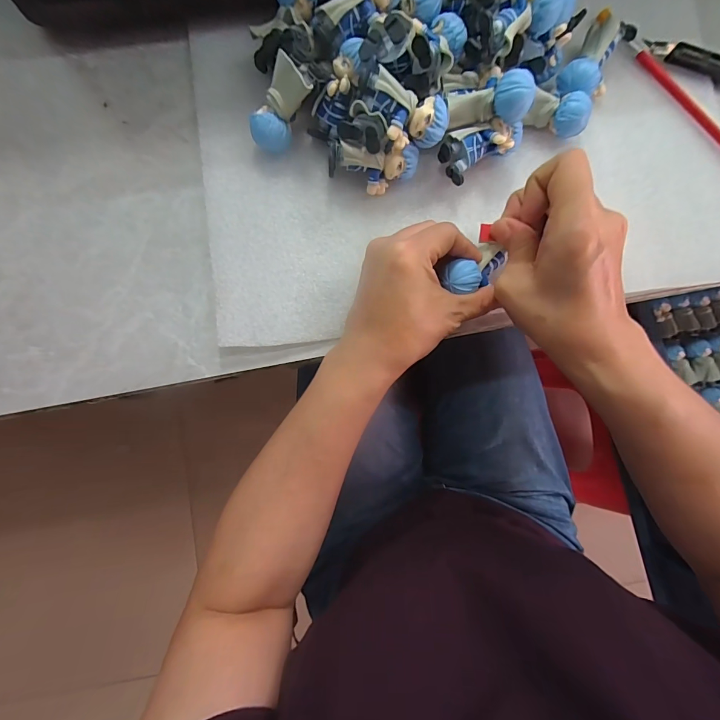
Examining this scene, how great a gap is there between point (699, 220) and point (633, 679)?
0.31 m

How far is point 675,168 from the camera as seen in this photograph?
0.940 ft

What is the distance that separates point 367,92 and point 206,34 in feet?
0.48

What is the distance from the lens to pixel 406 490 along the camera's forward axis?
420 millimetres

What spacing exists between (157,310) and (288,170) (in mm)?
139

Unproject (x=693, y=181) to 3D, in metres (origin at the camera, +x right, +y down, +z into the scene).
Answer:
(0.259, -0.139, 0.287)

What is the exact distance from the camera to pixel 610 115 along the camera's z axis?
290mm

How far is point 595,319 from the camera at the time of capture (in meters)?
0.20

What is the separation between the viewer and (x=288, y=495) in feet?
0.75

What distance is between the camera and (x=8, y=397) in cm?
25.0

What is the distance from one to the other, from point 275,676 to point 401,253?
0.25m

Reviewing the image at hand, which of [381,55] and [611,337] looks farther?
[381,55]

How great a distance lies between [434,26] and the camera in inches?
9.52

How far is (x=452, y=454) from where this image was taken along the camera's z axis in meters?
0.45

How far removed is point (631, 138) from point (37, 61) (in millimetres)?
458

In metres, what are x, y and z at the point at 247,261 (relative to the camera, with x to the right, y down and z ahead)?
(-0.079, -0.070, 0.259)

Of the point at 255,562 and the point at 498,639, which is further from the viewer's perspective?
the point at 255,562

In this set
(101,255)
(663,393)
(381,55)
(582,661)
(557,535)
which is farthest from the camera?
(557,535)

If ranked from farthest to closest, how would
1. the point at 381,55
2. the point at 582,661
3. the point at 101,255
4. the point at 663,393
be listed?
the point at 101,255 → the point at 381,55 → the point at 663,393 → the point at 582,661

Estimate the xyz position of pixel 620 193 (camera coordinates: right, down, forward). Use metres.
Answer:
(0.201, -0.128, 0.285)

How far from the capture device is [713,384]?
47.3 cm

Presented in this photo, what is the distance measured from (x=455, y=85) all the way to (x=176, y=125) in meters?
0.20
